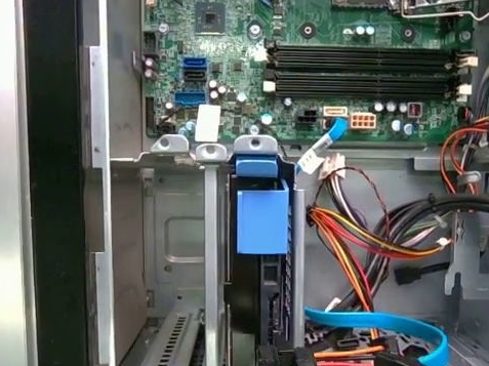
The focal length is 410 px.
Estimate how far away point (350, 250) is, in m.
0.262
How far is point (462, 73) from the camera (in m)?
0.291
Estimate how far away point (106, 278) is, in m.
0.156
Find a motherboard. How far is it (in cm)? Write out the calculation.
Position in the image: (296, 44)
Opposite edges: (144, 51), (470, 51)
Apparent size = 470 - 144 = 326 px
Actual size ≈ 23.5 cm
Depth = focal length · actual size / apparent size = 410 · 23.5 / 326 = 29.6 cm
